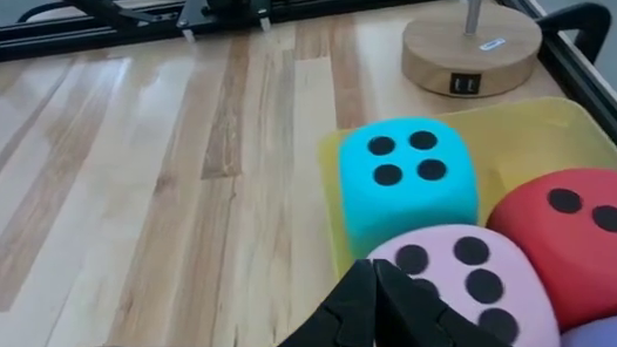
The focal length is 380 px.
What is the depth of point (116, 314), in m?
0.277
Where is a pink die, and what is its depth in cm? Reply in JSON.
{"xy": [465, 262], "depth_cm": 18.3}
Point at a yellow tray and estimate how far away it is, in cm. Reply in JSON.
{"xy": [535, 137], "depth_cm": 34.0}
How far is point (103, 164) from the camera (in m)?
0.382
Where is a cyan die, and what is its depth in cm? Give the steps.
Pixel: (404, 160)
Edge pixels: (342, 197), (470, 160)
Apparent size = sqrt((470 - 342)^2 + (197 - 160)^2) = 133 px
True size ≈ 7.8 cm
Distance from the camera = focal length * true size / apparent size = 380 * 7.8 / 133 = 22.3 cm
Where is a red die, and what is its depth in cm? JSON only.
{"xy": [605, 237], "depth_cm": 18.2}
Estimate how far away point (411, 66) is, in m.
0.402
